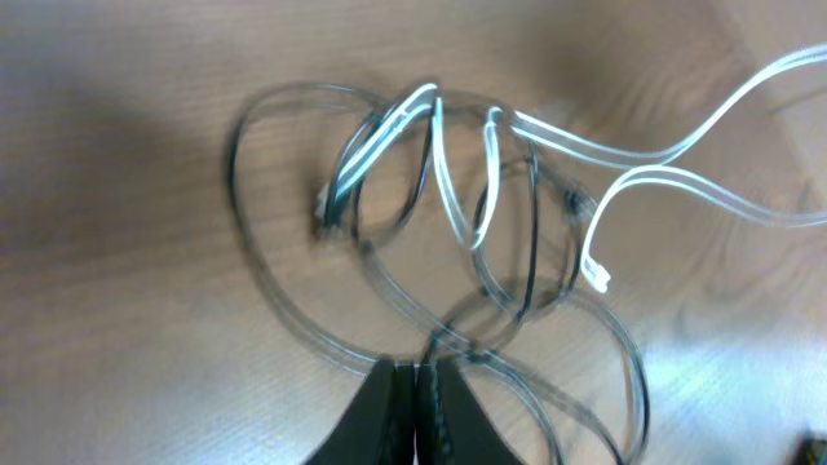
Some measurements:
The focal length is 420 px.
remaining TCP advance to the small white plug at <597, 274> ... 24.4 cm.
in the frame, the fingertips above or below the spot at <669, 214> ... Below.
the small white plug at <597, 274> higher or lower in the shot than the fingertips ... Higher.
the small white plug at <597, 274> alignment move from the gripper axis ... Right 15.9 cm, then down 12.2 cm.
